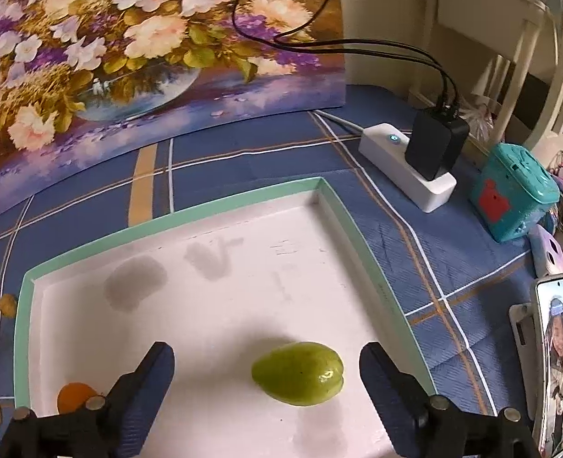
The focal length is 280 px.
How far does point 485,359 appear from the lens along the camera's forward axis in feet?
0.55

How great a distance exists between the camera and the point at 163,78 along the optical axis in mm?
293

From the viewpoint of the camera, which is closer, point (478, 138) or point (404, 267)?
point (404, 267)

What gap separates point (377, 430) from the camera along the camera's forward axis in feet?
0.46

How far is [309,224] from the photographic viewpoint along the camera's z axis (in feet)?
0.79

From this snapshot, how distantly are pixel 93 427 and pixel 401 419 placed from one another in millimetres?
91

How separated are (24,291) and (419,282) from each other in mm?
351

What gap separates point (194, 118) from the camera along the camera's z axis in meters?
0.34

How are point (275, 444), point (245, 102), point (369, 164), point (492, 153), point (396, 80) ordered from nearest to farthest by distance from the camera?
point (275, 444) < point (492, 153) < point (369, 164) < point (245, 102) < point (396, 80)

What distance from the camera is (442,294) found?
20.4 centimetres

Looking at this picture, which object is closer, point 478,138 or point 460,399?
point 460,399

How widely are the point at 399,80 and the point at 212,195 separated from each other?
0.44 meters

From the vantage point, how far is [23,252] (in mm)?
231

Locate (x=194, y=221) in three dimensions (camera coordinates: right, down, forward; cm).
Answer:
(-7.2, -0.7, 22.4)

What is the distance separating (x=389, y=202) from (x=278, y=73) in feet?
0.72

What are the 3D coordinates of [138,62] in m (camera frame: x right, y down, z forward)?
(-0.167, -0.213, 0.268)

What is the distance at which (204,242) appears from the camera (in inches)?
9.02

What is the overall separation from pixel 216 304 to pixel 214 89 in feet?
0.89

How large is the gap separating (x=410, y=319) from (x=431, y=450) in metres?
0.16

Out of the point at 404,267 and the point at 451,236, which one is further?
the point at 451,236

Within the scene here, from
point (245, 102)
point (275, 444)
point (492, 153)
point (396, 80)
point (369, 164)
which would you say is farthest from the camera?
point (396, 80)

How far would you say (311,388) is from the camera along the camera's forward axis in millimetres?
132

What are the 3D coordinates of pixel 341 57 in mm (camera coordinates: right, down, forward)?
(87, -245, 338)
